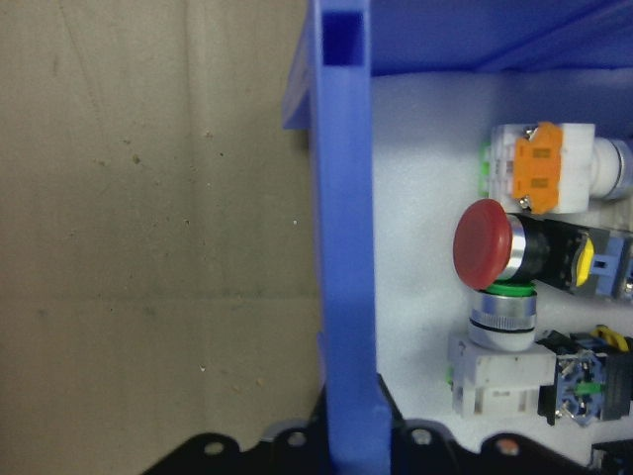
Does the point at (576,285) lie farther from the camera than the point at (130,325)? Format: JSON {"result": false}
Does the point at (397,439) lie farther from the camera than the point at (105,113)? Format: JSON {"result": false}
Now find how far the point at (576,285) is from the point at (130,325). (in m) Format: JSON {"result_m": 0.227}
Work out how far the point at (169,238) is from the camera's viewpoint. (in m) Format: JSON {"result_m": 0.249}
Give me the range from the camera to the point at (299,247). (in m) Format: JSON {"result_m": 0.252}
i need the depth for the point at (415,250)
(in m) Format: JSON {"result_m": 0.238}
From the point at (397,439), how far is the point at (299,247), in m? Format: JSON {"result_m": 0.148}
